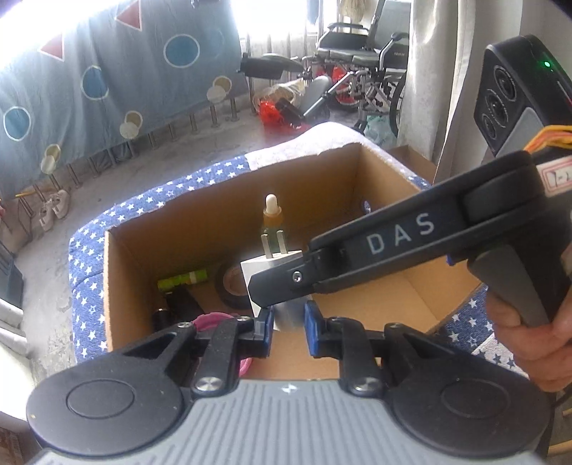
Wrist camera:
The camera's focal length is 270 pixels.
the point at column 377, row 89 distance from lens	45.6 inches
farther one between the point at column 130, row 131 and the point at column 333, row 221	the point at column 130, row 131
camera-to-point at column 356, row 48 distance	52.3 inches
